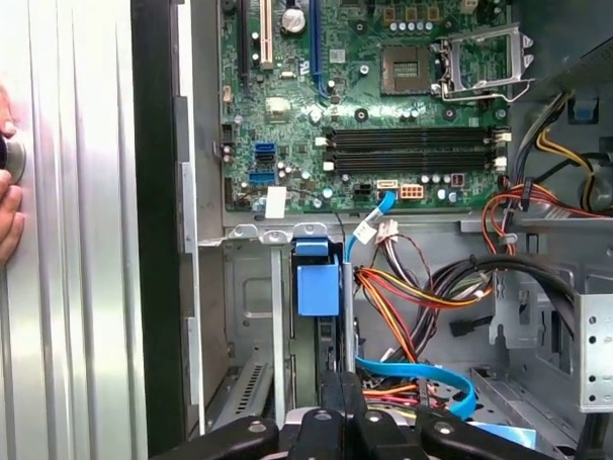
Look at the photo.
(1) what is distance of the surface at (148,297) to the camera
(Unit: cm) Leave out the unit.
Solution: 19.3
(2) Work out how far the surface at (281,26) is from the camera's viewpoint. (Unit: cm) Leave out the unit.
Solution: 33.9
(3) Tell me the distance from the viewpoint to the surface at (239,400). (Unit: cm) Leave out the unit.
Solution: 27.7
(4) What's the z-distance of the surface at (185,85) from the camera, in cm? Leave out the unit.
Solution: 19.7
